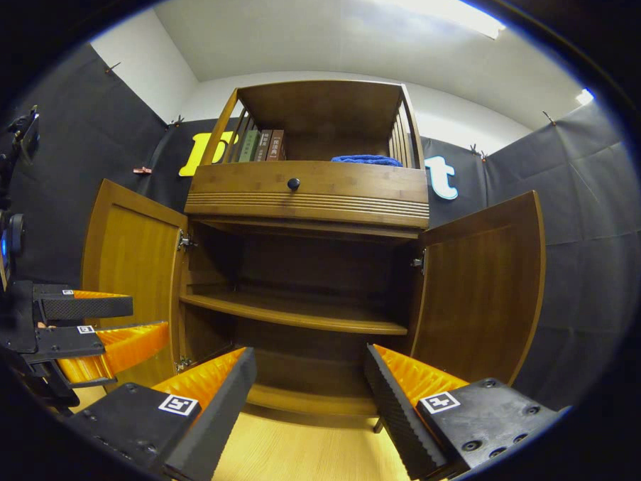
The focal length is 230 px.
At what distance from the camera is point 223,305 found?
45.7 centimetres

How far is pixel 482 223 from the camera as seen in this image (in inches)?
9.21

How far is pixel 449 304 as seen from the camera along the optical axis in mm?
288

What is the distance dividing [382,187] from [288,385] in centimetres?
62.3

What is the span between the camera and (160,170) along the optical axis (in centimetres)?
91.5

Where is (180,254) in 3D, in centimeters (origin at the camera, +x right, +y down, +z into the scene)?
(-32.3, 3.6, 45.5)

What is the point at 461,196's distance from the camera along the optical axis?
1034 mm

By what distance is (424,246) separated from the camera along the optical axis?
15.72 inches

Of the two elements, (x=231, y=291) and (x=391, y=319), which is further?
(x=231, y=291)

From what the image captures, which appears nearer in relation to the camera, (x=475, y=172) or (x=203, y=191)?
(x=203, y=191)

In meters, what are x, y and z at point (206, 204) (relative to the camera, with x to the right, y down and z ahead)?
(-0.256, -0.095, 0.462)

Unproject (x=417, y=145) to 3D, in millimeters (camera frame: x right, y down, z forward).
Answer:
(241, -266, 483)

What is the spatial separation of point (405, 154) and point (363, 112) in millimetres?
283

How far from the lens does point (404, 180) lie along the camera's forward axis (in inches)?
17.29

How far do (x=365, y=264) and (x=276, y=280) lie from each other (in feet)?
1.049

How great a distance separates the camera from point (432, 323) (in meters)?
0.324

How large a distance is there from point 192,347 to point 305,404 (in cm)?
34.4

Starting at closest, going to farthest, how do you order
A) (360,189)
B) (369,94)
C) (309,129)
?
(360,189) < (369,94) < (309,129)

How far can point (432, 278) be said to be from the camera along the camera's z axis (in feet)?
1.176

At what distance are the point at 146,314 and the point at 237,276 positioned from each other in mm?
444

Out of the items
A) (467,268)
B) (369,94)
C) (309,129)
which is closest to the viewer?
(467,268)

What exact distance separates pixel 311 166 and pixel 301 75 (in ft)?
7.045
